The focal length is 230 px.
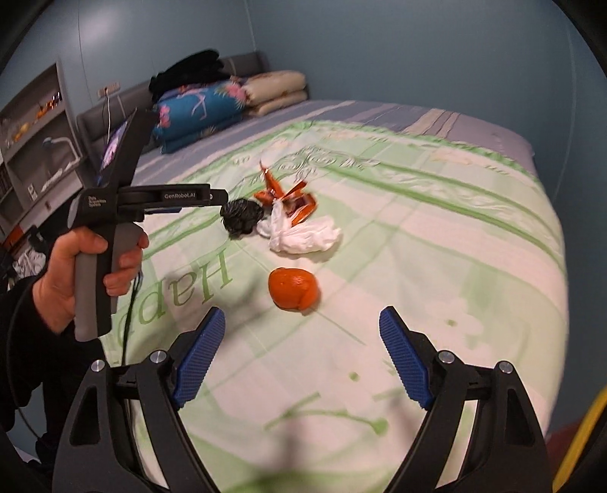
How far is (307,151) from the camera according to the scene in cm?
61.6

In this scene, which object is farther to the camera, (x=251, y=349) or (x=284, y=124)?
(x=284, y=124)

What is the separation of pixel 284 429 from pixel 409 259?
24.1 cm

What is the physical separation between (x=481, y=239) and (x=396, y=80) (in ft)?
4.955

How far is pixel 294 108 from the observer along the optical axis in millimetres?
1484

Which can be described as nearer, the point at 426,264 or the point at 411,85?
the point at 426,264

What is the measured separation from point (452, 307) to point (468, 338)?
4.2 cm

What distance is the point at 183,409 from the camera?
0.553ft

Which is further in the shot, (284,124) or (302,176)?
(284,124)

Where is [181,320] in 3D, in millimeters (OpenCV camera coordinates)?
(-158, 96, 264)

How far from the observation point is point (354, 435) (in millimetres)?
141

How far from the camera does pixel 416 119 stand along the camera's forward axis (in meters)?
0.933

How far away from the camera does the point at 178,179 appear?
787mm

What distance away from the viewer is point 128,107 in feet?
3.748

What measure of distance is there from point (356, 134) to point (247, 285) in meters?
0.603

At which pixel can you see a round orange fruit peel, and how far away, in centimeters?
(292, 288), 24.8 centimeters

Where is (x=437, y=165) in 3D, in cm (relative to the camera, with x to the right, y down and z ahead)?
(29.6, -17.7, 42.7)

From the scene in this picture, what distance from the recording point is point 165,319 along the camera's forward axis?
0.871 feet
